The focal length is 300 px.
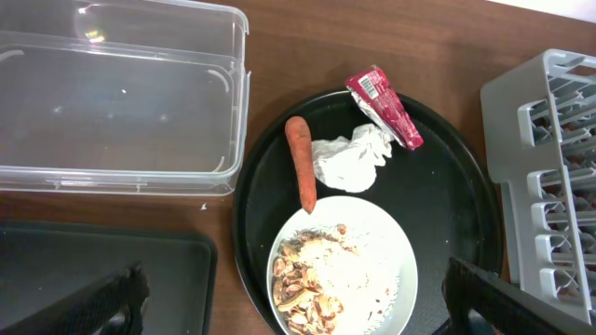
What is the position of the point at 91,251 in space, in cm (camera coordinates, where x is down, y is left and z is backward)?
(9.2, 22.8, -32.9)

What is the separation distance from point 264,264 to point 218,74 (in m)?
0.25

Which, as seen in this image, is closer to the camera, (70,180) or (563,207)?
(70,180)

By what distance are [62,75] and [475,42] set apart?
624 mm

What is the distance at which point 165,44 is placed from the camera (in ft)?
1.25

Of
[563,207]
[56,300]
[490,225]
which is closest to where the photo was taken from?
[56,300]

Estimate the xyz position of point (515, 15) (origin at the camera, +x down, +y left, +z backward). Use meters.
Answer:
(-0.284, -0.401, -0.554)

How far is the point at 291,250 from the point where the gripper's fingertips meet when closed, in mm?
271

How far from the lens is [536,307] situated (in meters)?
0.06

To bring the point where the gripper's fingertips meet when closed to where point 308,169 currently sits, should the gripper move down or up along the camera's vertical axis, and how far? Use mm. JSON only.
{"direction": "up", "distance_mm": 32}

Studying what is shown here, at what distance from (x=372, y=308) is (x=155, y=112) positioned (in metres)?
0.36

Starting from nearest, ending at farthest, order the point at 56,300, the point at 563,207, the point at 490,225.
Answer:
the point at 56,300
the point at 563,207
the point at 490,225

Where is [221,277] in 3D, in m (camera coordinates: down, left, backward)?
(0.127, 0.090, -0.350)

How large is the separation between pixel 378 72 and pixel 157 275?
0.38 m

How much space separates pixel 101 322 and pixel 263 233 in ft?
0.98

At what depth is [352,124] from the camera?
0.43 meters

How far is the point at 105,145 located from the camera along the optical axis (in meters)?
0.36

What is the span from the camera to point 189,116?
1.268 ft

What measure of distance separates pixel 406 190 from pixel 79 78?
448 mm

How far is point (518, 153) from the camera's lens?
0.41 meters

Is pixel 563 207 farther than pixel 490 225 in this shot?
No

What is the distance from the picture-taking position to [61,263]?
321 millimetres

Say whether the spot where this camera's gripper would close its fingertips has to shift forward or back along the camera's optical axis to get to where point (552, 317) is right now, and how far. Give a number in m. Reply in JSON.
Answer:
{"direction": "back", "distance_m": 0.036}

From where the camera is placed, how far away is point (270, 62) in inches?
17.05

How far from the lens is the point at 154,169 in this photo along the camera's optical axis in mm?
363

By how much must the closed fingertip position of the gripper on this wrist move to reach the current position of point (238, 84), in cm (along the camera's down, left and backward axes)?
(-12.1, 6.1, -21.7)

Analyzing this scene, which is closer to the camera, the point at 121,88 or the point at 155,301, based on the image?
the point at 155,301
